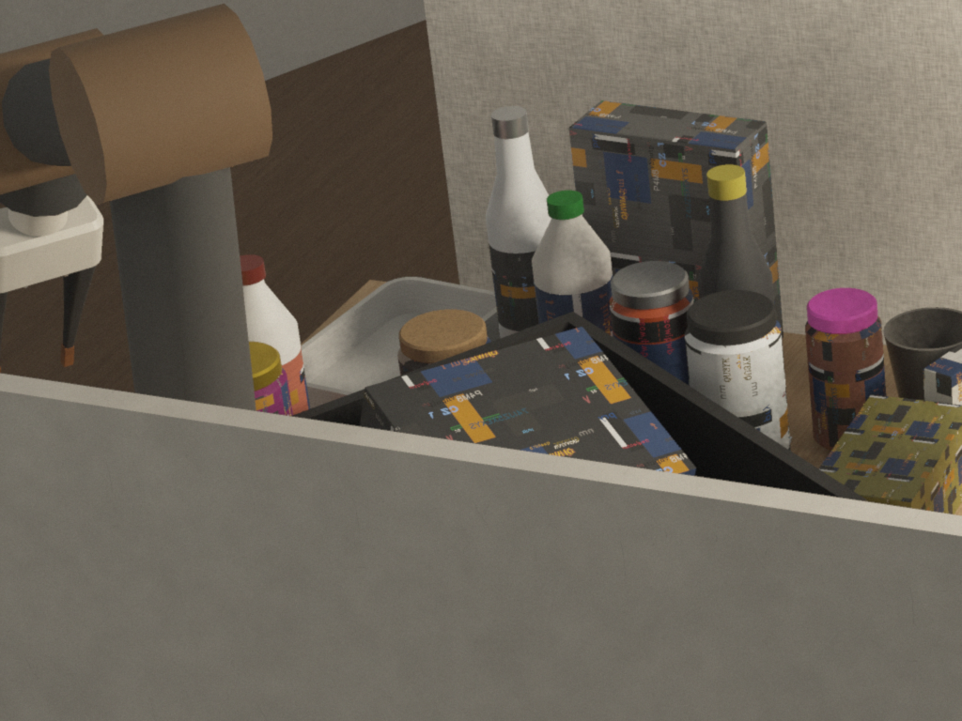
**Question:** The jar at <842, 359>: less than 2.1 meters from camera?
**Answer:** no

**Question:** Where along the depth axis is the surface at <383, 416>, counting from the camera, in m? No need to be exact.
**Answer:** 2.6 meters

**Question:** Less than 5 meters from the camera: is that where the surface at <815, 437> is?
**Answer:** yes

